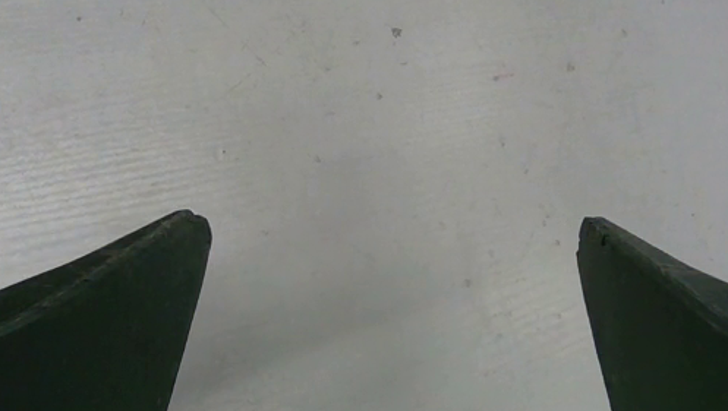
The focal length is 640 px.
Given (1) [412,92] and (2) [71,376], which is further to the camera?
(1) [412,92]

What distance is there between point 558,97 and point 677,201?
87 mm

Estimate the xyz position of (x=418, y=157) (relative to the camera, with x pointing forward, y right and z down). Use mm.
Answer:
(275, 24, -21)

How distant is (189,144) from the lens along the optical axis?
244 mm

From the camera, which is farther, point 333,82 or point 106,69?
point 333,82

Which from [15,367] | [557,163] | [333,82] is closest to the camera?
[15,367]

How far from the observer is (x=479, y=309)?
0.907 ft

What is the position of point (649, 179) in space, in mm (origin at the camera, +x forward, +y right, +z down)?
(316, 147, -13)

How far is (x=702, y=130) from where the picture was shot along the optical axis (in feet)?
1.09

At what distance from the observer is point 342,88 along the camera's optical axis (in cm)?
26.6

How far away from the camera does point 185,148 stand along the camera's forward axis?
244 mm

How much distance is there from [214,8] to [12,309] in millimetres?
185

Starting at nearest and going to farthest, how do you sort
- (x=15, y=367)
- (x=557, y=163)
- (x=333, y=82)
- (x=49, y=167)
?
(x=15, y=367)
(x=49, y=167)
(x=333, y=82)
(x=557, y=163)

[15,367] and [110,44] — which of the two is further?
[110,44]

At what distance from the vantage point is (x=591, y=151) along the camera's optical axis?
12.02 inches

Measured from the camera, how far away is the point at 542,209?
0.960ft

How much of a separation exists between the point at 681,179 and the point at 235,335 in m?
0.24

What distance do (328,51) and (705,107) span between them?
0.22 m

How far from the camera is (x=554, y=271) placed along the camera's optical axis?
291mm

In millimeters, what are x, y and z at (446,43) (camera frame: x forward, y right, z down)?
(285, 38, -75)

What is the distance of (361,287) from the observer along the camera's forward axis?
26.0 cm

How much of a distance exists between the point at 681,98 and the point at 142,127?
0.27m

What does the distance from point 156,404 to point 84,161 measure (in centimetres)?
13.1
